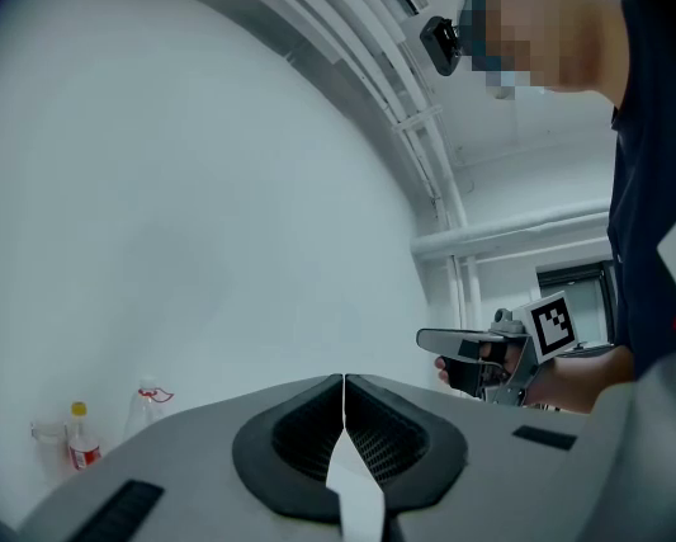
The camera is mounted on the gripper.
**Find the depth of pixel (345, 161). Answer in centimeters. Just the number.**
111.6

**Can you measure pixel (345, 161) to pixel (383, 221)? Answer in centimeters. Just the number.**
51.0

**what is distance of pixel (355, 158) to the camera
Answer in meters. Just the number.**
1.245

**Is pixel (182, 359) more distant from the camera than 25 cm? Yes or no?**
yes

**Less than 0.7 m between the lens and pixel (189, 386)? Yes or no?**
yes

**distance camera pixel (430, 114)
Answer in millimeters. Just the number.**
1204

